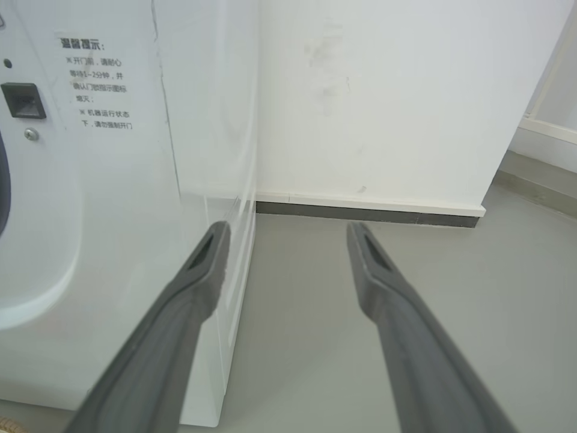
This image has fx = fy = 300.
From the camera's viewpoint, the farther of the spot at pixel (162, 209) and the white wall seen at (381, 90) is the white wall seen at (381, 90).
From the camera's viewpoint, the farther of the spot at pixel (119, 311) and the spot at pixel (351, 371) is the spot at pixel (351, 371).
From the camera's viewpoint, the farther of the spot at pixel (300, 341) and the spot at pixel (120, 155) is the spot at pixel (300, 341).
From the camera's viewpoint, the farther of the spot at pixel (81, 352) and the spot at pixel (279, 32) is the spot at pixel (279, 32).
